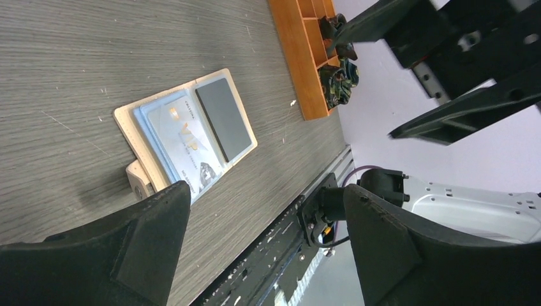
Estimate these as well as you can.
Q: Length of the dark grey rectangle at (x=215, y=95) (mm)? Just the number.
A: 84
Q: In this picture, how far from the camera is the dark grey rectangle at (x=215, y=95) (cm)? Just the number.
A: 30.3
